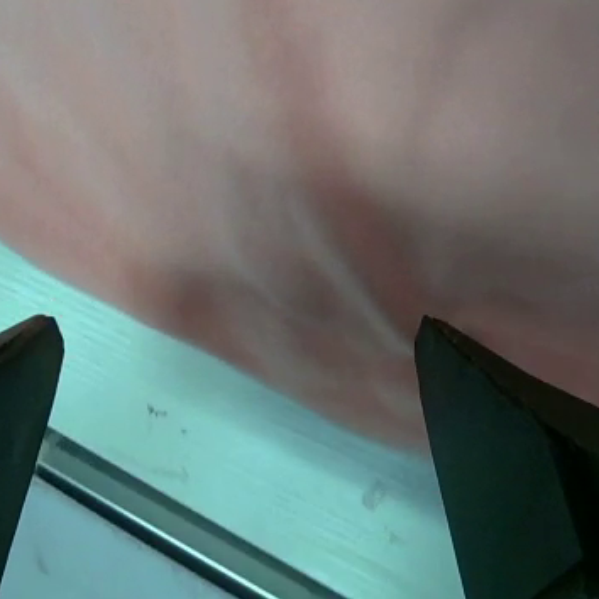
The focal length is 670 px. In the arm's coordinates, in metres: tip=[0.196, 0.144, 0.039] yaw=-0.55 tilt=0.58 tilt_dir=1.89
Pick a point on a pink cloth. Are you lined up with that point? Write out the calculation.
Pink cloth: pixel (305, 95)
Where the gripper would land: (292, 271)
Error right in the picture ≈ 0.003 m
Error up in the picture ≈ 0.047 m
Picture right, in the arm's axes = (cos(yaw), sin(yaw)) = (cos(-0.55), sin(-0.55)) = (0.853, -0.523)
Picture up, in the arm's axes = (-sin(yaw), cos(yaw)) = (0.523, 0.853)
Move = error right × picture right + error up × picture up = 0.003 × (0.853, -0.523) + 0.047 × (0.523, 0.853) = (0.027, 0.039) m
New position = tip + move = (0.196, 0.144) + (0.027, 0.039) = (0.223, 0.183) m
Length of the move = √(0.027² + 0.039²) = 0.047 m
Lined up (within 0.02 m)? 0.047 ≥ 0.02, so no
